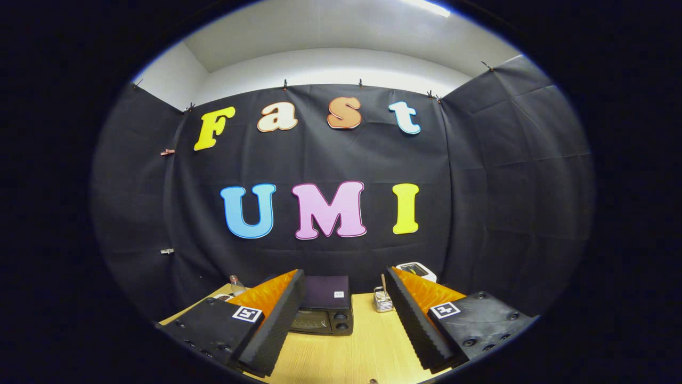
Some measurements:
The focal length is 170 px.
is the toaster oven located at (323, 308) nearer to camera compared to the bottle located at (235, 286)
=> yes
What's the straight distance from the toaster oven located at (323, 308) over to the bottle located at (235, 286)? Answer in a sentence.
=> The Euclidean distance from the toaster oven located at (323, 308) to the bottle located at (235, 286) measures 44.5 cm.
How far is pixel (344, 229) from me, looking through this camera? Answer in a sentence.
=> The z-distance from the camera to pixel (344, 229) is 87.5 cm.
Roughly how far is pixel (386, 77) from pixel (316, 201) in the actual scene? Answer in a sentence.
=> The vector from pixel (386, 77) to pixel (316, 201) has a length of 133.8 cm.
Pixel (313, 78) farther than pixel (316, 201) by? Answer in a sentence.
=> The camera's distance to pixel (313, 78) is greater than its distance to pixel (316, 201) by 17.9 cm.
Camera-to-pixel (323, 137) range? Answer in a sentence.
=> Pixel (323, 137) appears at a camera distance of 94.2 cm.
